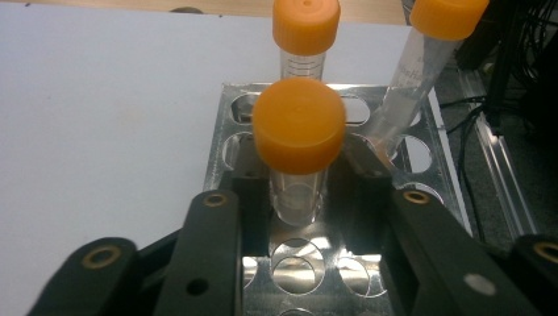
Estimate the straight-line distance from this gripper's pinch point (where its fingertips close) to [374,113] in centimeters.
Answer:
4.6

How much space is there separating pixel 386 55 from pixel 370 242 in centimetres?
23.1

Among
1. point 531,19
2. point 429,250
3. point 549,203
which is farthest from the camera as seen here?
point 531,19

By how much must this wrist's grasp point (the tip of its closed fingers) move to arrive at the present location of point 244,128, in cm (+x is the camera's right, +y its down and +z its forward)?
(-2.5, -2.0, 1.9)

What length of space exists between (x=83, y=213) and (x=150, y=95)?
10.5 cm

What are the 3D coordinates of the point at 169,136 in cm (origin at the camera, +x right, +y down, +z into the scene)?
(-8.3, -1.6, 21.7)

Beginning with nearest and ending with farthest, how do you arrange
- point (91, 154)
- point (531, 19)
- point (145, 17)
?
point (91, 154) < point (145, 17) < point (531, 19)

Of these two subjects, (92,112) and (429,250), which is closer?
(429,250)

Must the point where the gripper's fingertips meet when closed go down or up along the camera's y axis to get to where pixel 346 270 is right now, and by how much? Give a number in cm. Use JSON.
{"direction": "down", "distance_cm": 2.8}

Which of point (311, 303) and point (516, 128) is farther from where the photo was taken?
point (516, 128)

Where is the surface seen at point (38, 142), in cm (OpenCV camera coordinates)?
(-18.0, -1.1, 21.3)

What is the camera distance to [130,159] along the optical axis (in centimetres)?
20.6

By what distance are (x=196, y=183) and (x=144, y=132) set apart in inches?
2.49

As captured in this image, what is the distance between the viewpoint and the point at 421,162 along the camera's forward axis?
12.3cm

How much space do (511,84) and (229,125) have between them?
1447 millimetres

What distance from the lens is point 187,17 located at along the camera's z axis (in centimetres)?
29.0

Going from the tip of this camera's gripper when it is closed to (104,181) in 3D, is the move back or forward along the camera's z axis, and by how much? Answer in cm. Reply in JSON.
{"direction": "forward", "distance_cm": 8.5}

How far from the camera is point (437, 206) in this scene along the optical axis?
68mm

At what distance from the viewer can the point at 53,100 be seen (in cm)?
23.3

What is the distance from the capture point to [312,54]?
3.63 inches

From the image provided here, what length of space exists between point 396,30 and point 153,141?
0.249m

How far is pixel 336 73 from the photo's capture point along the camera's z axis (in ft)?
0.825

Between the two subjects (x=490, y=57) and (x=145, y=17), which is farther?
(x=490, y=57)

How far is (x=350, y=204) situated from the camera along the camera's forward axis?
7.8cm

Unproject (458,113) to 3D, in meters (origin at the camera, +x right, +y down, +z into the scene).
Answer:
(0.719, -0.176, 1.137)

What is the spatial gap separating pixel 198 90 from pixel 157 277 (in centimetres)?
20.1

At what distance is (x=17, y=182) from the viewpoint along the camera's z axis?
196mm
